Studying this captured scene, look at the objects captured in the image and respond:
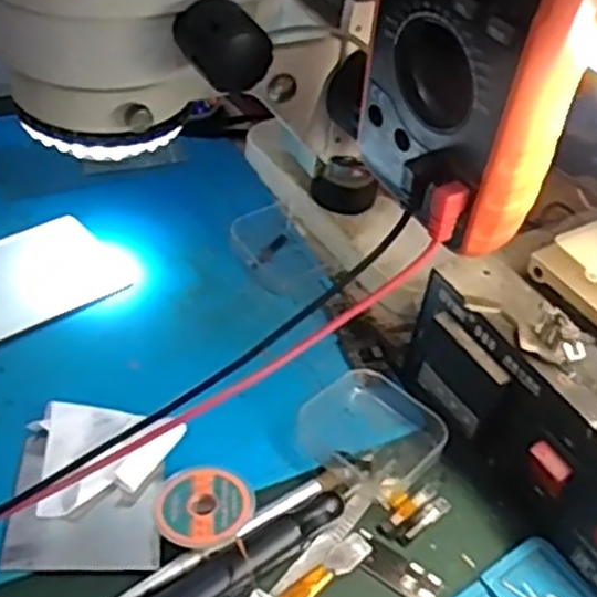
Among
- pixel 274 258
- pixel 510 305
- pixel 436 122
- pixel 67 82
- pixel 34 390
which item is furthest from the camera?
pixel 274 258

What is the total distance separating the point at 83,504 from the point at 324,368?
0.146 m

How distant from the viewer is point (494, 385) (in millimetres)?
388

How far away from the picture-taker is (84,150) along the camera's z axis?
0.380 meters

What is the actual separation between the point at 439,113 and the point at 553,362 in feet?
0.414

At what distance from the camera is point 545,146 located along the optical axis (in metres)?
0.300

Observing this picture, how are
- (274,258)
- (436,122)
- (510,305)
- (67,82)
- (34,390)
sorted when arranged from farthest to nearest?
(274,258) → (34,390) → (510,305) → (67,82) → (436,122)

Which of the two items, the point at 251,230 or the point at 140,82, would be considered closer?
the point at 140,82

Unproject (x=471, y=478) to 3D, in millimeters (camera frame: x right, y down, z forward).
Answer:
(86, 88, 419)

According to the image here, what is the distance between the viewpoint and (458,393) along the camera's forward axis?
40.6 centimetres

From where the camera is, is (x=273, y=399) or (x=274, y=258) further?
(x=274, y=258)

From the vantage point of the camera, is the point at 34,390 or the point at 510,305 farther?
the point at 34,390

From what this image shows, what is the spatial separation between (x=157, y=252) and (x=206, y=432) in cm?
13.5

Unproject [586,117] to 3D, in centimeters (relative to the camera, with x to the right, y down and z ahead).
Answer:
(20.8, -13.0, 57.9)

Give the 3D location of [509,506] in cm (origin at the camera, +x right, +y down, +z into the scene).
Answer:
(10.2, 10.0, 41.0)

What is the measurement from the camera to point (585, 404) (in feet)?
1.154

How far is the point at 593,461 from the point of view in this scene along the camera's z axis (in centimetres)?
34.9

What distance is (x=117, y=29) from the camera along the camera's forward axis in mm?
324

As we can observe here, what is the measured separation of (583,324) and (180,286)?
227mm

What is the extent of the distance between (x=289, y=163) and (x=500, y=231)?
0.835 ft

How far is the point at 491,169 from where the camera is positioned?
11.77 inches

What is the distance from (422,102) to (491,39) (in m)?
0.053

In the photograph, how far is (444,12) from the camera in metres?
0.283
